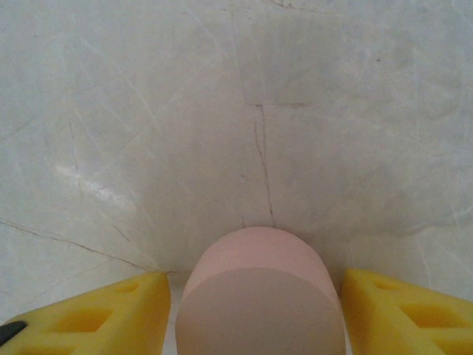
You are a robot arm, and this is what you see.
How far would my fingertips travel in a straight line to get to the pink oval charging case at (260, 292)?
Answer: roughly 2.9 cm
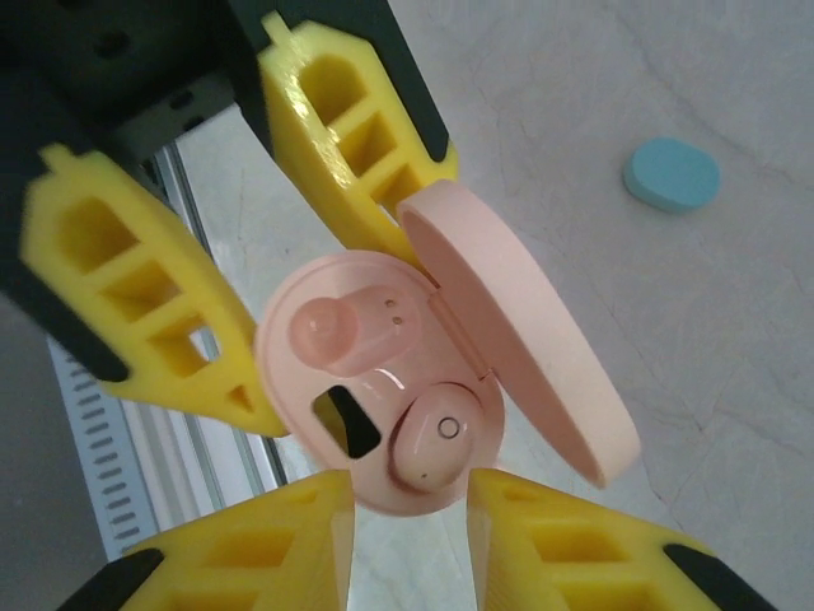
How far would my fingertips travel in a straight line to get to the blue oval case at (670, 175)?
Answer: roughly 32.4 cm
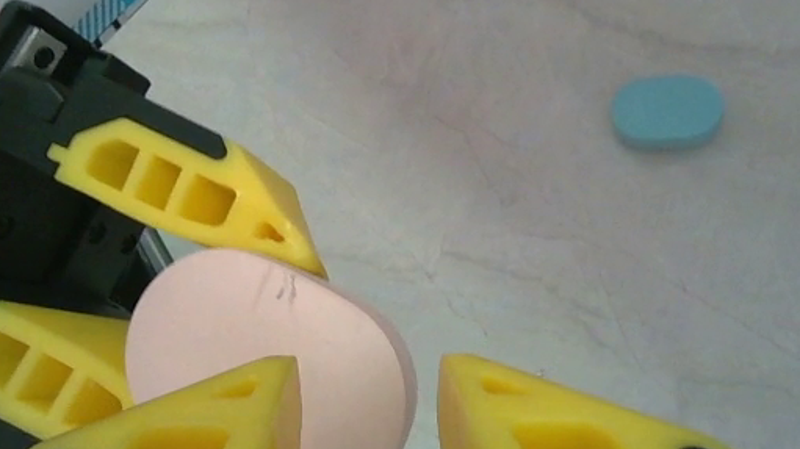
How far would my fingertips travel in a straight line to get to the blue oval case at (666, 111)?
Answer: roughly 32.2 cm
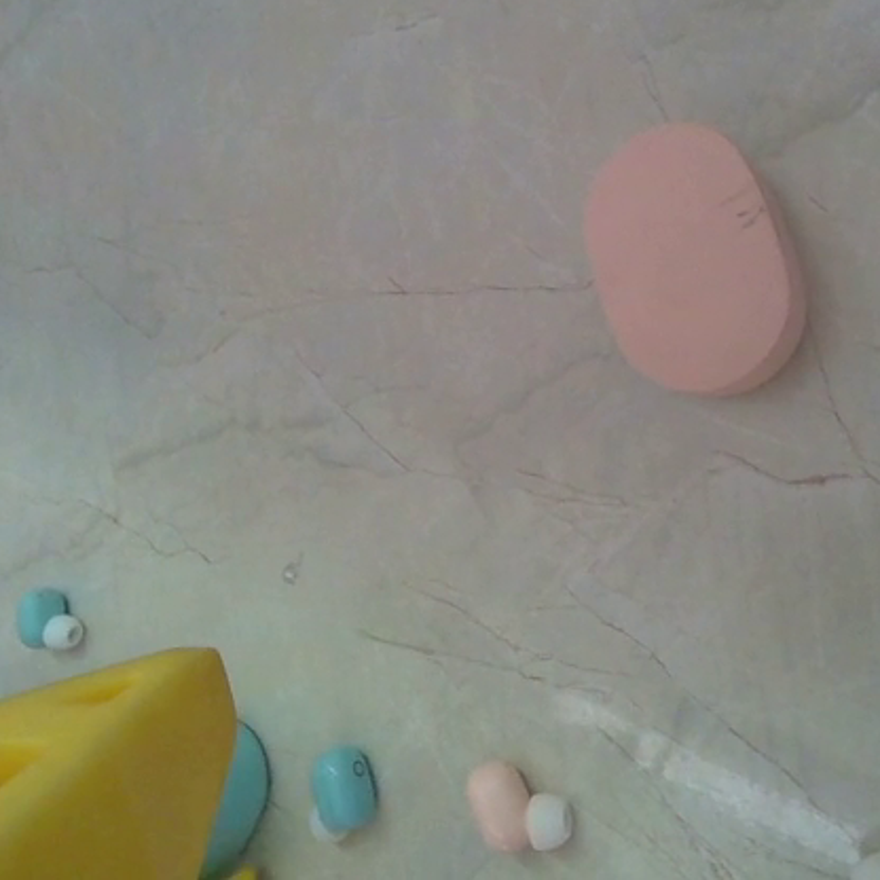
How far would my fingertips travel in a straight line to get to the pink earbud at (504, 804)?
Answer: roughly 13.0 cm
